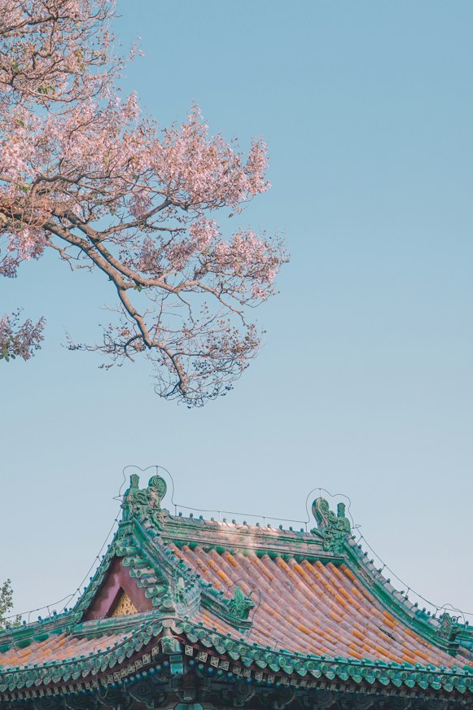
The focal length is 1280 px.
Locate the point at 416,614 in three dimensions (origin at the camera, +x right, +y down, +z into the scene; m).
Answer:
(2.90, 4.18, 20.47)

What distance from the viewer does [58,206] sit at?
54.6 ft

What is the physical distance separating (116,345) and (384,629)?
6.31m

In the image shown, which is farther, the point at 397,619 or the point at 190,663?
the point at 397,619

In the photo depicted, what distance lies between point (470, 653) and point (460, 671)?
57.8 inches

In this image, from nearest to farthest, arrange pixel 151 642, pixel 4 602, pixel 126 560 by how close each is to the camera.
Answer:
pixel 151 642, pixel 126 560, pixel 4 602

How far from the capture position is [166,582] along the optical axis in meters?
18.0

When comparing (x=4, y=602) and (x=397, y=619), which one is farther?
(x=4, y=602)

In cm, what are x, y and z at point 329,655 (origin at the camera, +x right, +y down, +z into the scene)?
(127, 410, 1730)

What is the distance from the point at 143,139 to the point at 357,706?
8.65 metres

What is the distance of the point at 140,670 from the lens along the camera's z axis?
1674cm

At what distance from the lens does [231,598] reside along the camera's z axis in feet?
62.0

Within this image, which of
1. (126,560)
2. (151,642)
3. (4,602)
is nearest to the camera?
(151,642)

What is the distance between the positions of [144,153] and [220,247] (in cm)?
170

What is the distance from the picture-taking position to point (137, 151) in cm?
1721

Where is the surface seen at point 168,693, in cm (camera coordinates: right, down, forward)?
(-93, 464, 1734)

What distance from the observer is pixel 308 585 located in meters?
21.0

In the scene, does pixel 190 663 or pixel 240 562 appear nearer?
pixel 190 663

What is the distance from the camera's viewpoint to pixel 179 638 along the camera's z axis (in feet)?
52.0

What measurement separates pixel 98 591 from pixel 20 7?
8.82m

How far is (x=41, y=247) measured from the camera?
54.4 feet

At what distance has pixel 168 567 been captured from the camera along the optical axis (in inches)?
722

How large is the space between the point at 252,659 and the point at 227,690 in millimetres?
1222
